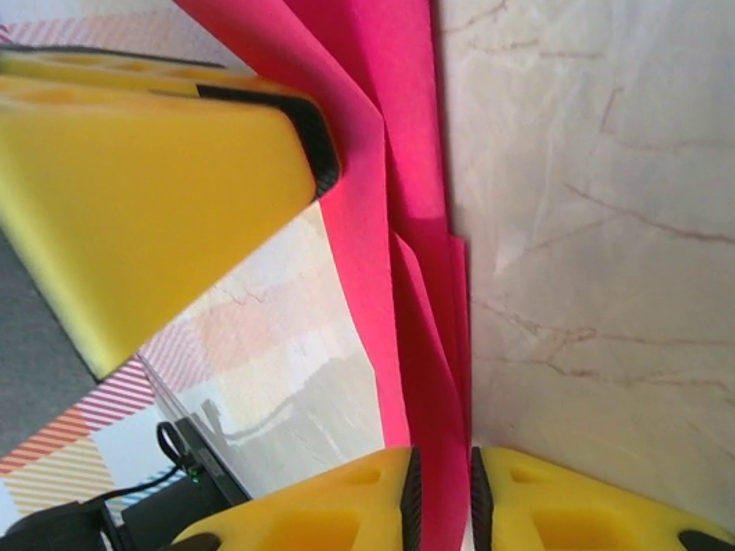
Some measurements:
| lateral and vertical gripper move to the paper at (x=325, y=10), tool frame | left by 2 cm / up by 7 cm |
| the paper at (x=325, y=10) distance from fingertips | 8 cm |
